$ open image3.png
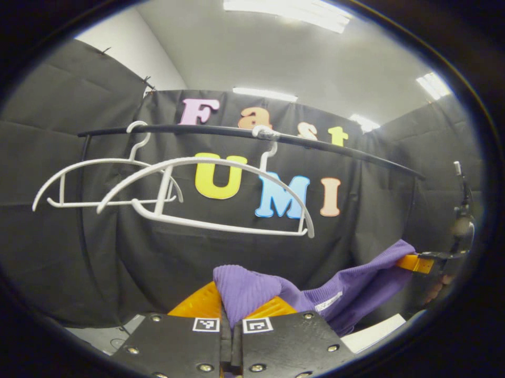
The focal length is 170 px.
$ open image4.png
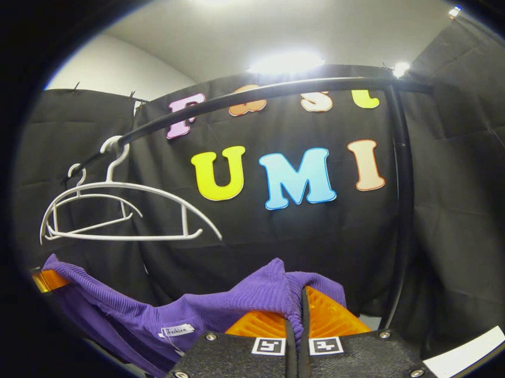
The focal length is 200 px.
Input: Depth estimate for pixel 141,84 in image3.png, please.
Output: about 902 mm
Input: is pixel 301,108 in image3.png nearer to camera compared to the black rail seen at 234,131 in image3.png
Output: no
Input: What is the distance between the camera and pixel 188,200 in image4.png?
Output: about 1073 mm
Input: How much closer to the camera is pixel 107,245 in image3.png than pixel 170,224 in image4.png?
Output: 398 mm
